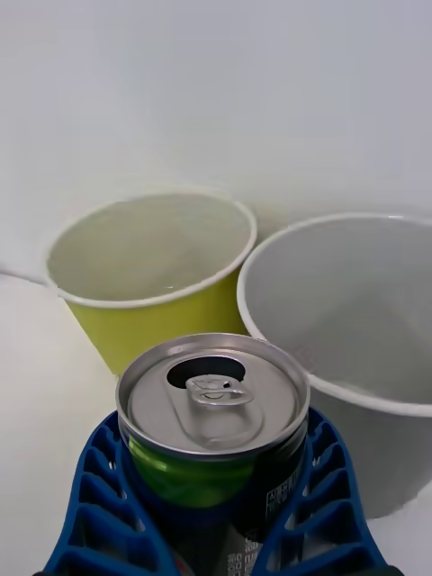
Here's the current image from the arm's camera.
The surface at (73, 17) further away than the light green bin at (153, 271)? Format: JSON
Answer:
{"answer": false}
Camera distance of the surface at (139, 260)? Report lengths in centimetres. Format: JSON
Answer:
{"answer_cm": 45.0}
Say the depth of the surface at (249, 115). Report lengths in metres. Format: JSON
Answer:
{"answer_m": 0.326}
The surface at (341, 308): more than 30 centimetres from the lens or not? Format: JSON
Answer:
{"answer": true}
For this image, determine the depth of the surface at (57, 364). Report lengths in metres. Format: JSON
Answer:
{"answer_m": 0.539}
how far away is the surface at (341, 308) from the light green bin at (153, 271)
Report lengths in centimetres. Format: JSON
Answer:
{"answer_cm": 23.4}
